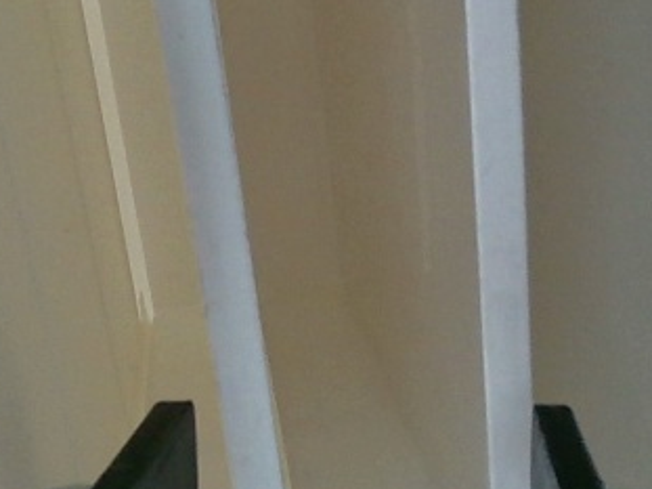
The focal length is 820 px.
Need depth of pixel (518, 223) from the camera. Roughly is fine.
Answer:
Depth: 20 cm.
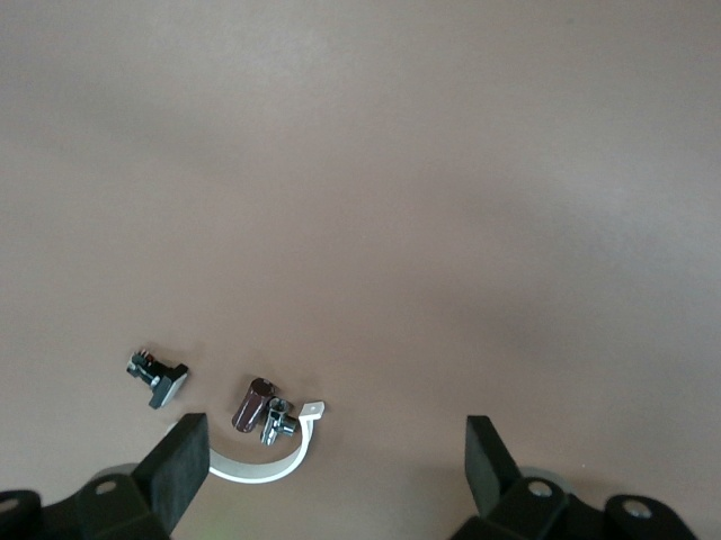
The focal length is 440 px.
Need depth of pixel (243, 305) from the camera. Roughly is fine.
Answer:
Depth: 48 cm.
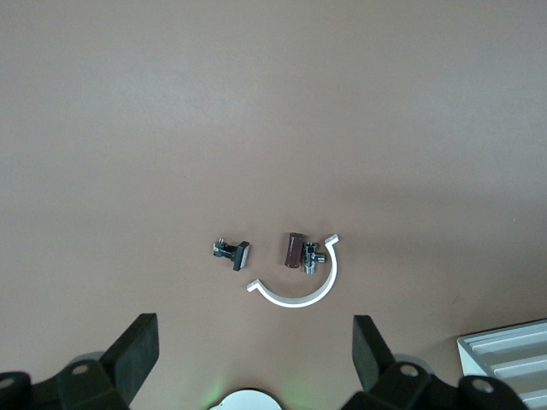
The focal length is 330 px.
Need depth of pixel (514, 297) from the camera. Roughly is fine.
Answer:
Depth: 63 cm.
